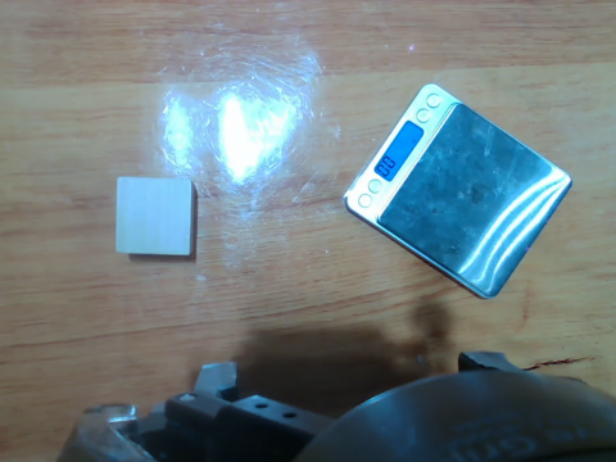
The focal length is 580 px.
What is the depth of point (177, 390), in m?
0.43
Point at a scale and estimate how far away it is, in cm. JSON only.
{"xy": [456, 190], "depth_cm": 40.9}
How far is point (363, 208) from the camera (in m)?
0.41
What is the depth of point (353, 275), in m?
0.43
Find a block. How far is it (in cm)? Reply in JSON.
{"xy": [155, 199], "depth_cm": 37.9}
